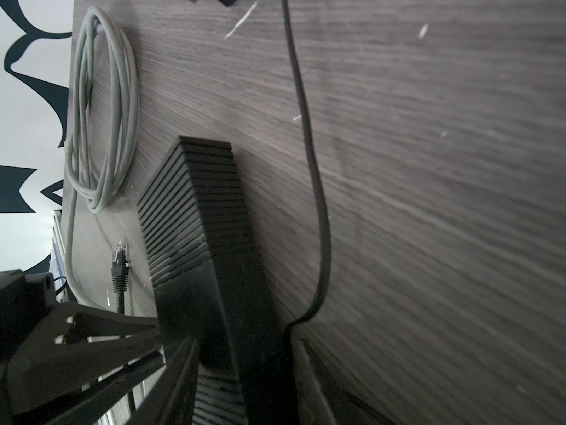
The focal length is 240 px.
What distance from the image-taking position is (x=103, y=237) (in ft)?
0.83

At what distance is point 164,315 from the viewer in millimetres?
113

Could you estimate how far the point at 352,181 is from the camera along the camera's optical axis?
0.282ft

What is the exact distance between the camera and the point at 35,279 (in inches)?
4.69

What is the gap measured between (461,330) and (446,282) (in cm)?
1.2

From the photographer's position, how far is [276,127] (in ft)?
0.34

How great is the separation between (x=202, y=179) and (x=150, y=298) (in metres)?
0.14

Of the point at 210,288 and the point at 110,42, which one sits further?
the point at 110,42

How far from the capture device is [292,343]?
9.8 cm

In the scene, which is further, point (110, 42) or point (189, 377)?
point (110, 42)

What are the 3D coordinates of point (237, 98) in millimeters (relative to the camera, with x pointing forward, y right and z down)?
(117, -23, -53)

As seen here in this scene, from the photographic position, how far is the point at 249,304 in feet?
0.31

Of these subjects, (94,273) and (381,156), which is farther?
(94,273)

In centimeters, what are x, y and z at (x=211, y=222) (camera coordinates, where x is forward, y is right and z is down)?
(9.3, -2.9, 0.4)

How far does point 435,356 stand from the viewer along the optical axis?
7.3 centimetres

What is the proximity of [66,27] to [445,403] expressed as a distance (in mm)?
643

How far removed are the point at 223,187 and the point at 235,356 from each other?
0.06m

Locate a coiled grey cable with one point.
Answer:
[105,110]
